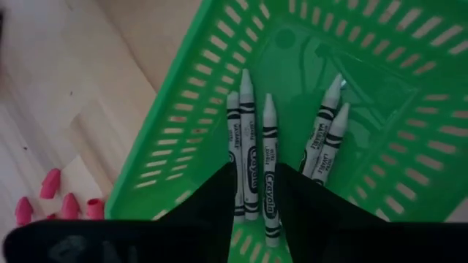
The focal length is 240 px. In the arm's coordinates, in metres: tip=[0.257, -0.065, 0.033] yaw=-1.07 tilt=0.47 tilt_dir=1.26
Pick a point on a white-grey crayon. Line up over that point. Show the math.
White-grey crayon: at (270, 127)
Where the gripper would land: (271, 164)
Gap right in the picture ≈ 0.000 m
Gap up in the picture ≈ 0.023 m
Picture right, in the arm's axes = (cos(yaw), sin(yaw)) = (cos(-1.07), sin(-1.07)) = (0.480, -0.877)
Picture up, in the arm's axes = (-sin(yaw), cos(yaw)) = (0.877, 0.480)
Move = gap right × picture right + gap up × picture up = 0.000 × (0.480, -0.877) + 0.023 × (0.877, 0.480) = (0.020, 0.011) m
Target = tip + move = (0.257, -0.065) + (0.020, 0.011) = (0.277, -0.054) m
Length of the move = √(0.020² + 0.011²) = 0.023 m
Lined up before the move (within 0.02 m)? 0.023 ≥ 0.02, so no
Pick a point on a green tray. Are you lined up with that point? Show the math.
Green tray: at (389, 42)
Where the gripper would land: (271, 164)
Gap right in the picture ≈ 0.061 m
Gap up in the picture ≈ 0.066 m
Picture right, in the arm's axes = (cos(yaw), sin(yaw)) = (cos(-1.07), sin(-1.07)) = (0.480, -0.877)
Picture up, in the arm's axes = (-sin(yaw), cos(yaw)) = (0.877, 0.480)
Move = gap right × picture right + gap up × picture up = 0.061 × (0.480, -0.877) + 0.066 × (0.877, 0.480) = (0.087, -0.022) m
Target = tip + move = (0.257, -0.065) + (0.087, -0.022) = (0.344, -0.087) m
Length of the move = √(0.087² + (-0.022)²) = 0.090 m
Lined up (within 0.02 m)? 0.090 ≥ 0.02, so no
